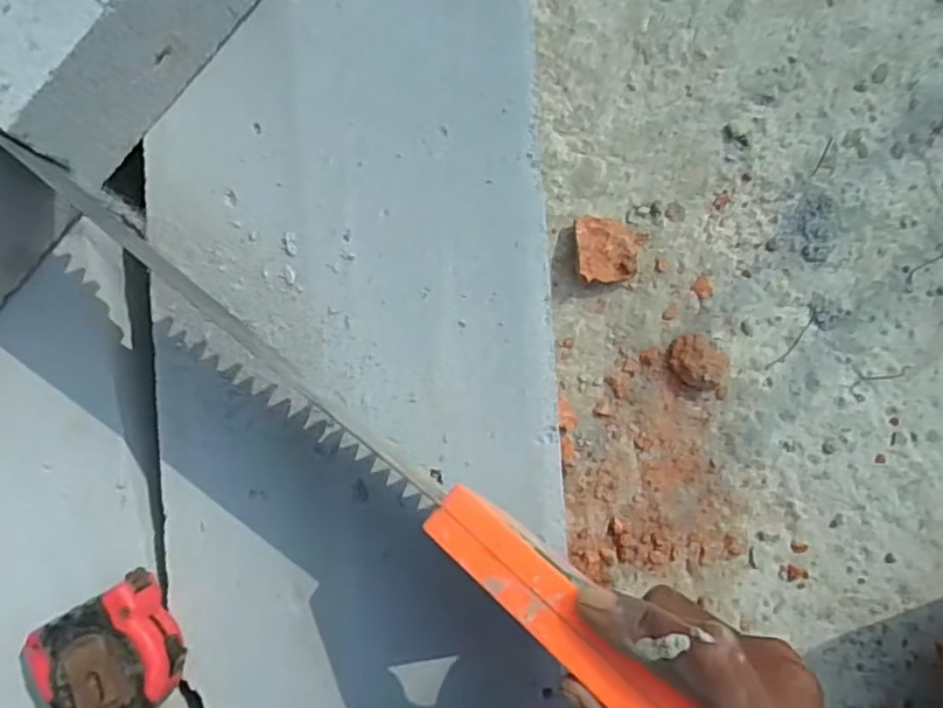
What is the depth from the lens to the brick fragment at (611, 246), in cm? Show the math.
Edges: (607, 218), (607, 284)
Actual span across the line of sight ≈ 4.7 cm
Span in pixels = 284 - 218 = 66 px
Focal length ≈ 700 px
Depth = focal length × actual span / span in pixels = 700 × 4.7 / 66 = 49.8 cm
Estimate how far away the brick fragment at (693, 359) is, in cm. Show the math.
Edges: (665, 361), (728, 361)
Actual span across the line of sight ≈ 4.5 cm
Span in pixels = 728 - 665 = 63 px
Depth = focal length × actual span / span in pixels = 700 × 4.5 / 63 = 50.0 cm
